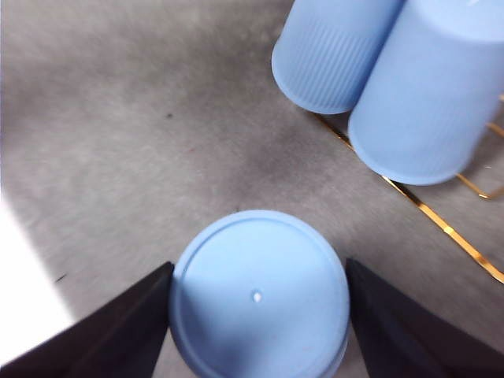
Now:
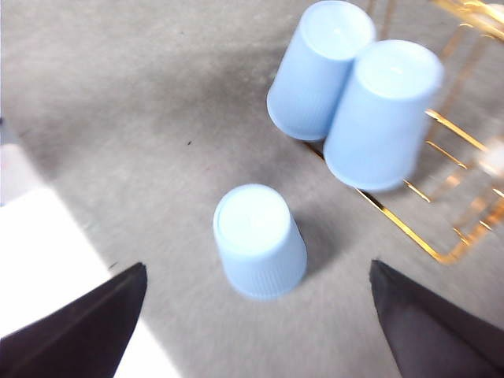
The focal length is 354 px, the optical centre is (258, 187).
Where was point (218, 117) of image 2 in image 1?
[208, 84]
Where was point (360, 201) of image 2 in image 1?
[391, 194]
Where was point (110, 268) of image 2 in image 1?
[57, 281]
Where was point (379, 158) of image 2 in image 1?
[438, 138]
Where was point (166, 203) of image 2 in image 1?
[136, 194]
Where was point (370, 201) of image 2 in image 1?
[407, 198]
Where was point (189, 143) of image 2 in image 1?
[169, 116]
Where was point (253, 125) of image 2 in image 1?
[253, 95]
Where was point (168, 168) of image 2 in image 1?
[141, 148]
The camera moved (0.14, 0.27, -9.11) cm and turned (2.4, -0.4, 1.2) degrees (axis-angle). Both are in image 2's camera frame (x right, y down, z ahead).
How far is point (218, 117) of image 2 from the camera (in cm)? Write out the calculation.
Same point in image 1: (208, 84)
Lens distortion: small
With the camera's turn undone = (208, 84) rotated by (-2.4, 0.4, -1.2) degrees = (209, 101)
Shift in y = 101 − 117 = -16 px
Pixels from centre = 101 − 187 = -86 px
Depth = (focal length × move down − pixels from centre × move ahead) / shift = (354 × 0.27 − (-86) × (-9.11)) / (-16) = (95.58 − 783.46) / (-16) = -687.88 / (-16) = 43.0 cm
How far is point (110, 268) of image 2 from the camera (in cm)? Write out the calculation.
Same point in image 1: (57, 281)
Lens distortion: small
With the camera's turn undone = (57, 281) rotated by (-2.4, 0.4, -1.2) degrees = (60, 301)
Shift in x = 60 − 110 = -50 px
Pixels from centre = 60 − 258 = -198 px
Depth = (focal length × move right − pixels from centre × move ahead) / shift = (354 × 0.14 − (-198) × (-9.11)) / (-50) = (49.56 − 1803.78) / (-50) = -1754.22 / (-50) = 35.1 cm
